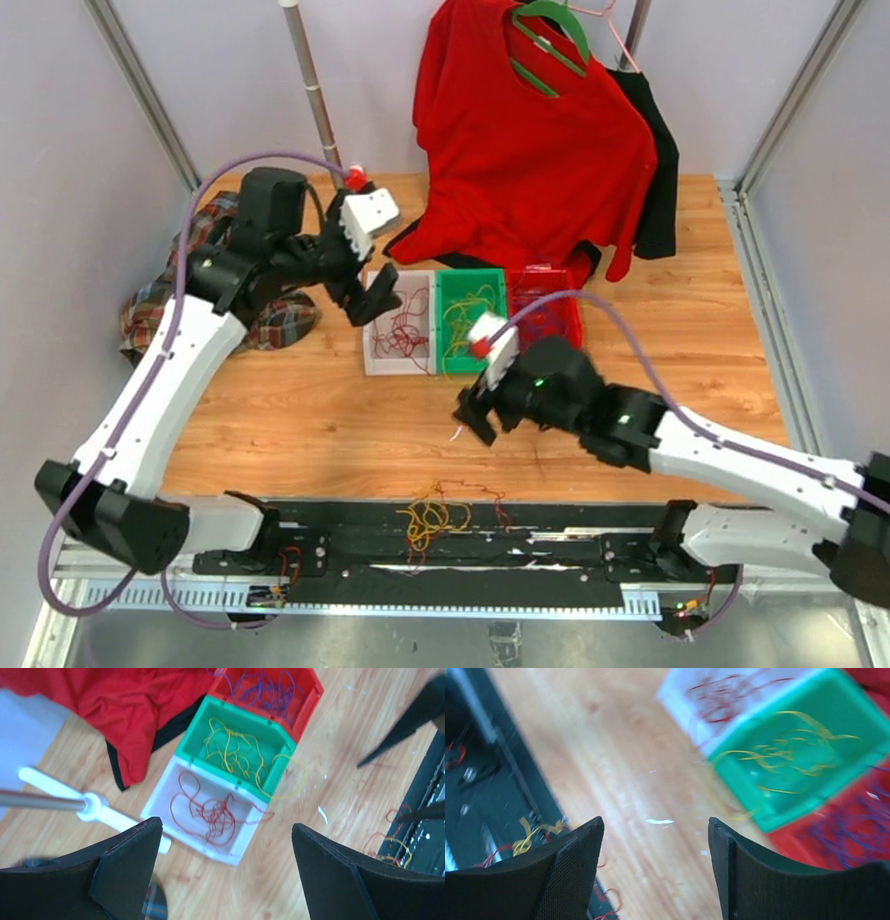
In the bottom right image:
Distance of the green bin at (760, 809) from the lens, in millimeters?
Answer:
273 mm
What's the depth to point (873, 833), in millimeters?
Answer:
292 mm
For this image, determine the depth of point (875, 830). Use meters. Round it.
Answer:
0.29 m
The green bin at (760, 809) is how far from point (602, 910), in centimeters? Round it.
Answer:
24 cm
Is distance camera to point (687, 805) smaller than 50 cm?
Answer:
yes
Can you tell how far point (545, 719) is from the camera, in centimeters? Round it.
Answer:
35 cm
